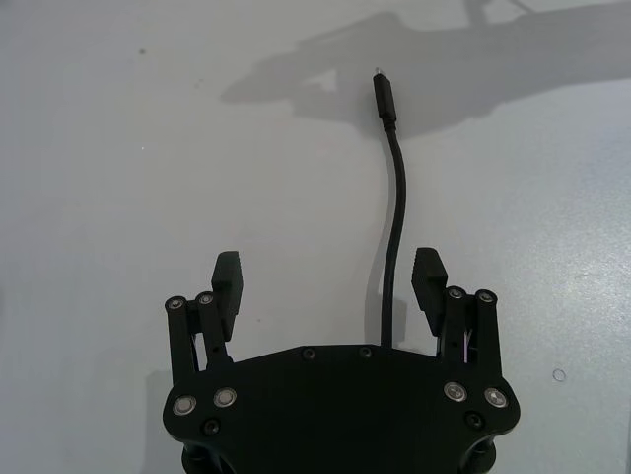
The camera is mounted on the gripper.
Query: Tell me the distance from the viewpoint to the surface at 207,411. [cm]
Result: 10.0
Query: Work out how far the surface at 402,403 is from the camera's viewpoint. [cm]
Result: 10.0
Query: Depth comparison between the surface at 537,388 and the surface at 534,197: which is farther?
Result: surface at 534,197
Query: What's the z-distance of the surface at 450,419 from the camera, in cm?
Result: 9.6
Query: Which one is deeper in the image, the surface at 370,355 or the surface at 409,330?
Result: surface at 409,330
